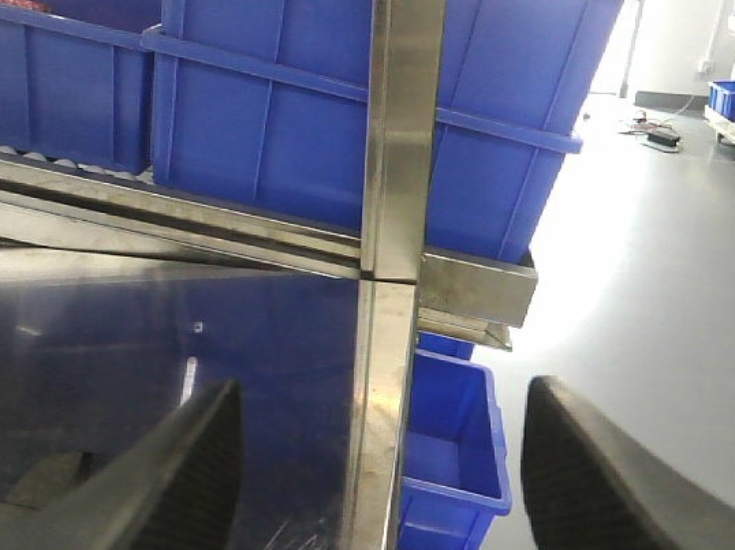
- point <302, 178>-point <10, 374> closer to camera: point <10, 374>
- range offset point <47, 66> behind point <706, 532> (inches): 28.2
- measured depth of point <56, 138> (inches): 32.9
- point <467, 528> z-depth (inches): 42.2
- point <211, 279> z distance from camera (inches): 27.4
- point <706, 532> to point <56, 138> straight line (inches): 34.9
